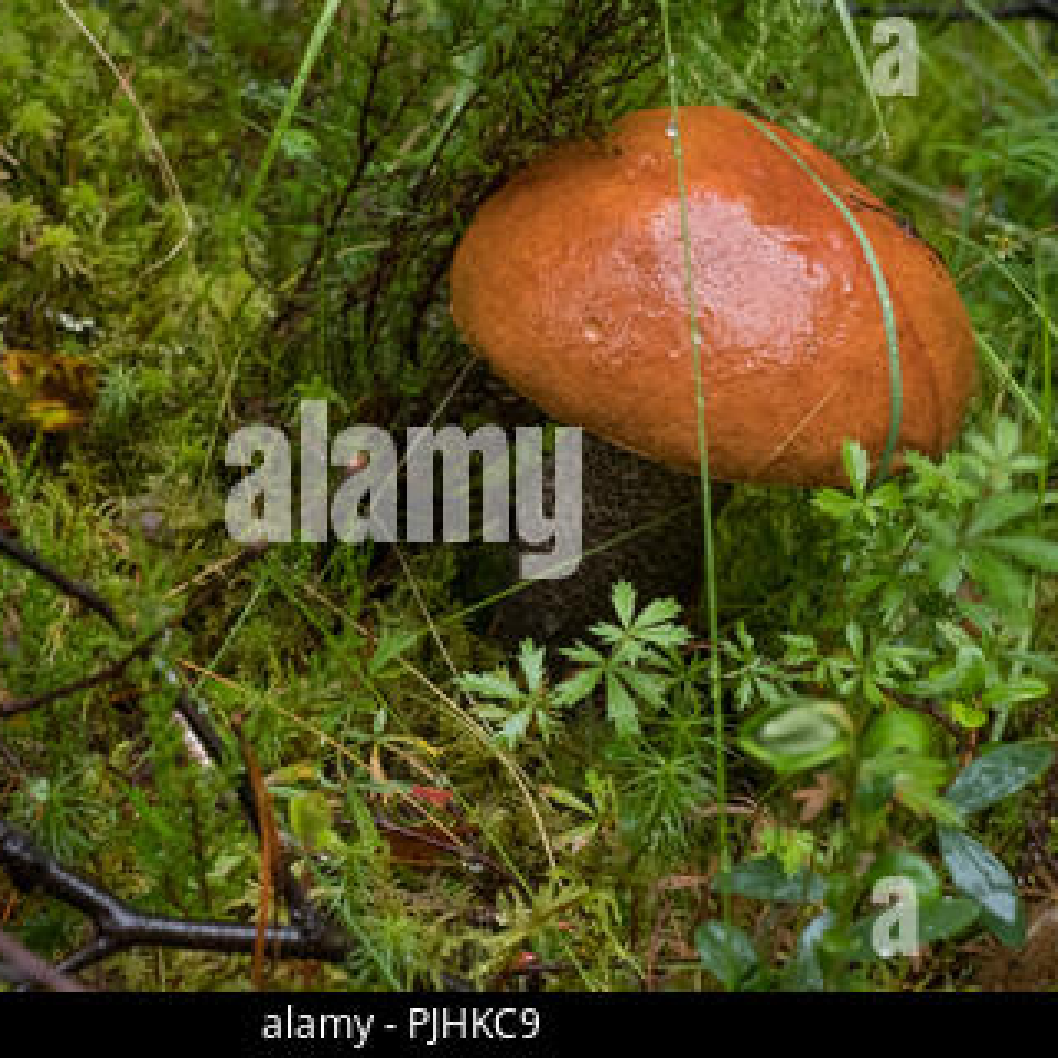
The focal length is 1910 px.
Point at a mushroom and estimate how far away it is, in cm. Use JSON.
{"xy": [755, 305], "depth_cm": 35.9}
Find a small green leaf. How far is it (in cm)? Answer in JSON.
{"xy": [983, 884], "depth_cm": 32.2}
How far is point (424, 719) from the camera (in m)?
0.412
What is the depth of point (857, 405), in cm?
36.3
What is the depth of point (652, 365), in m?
0.359
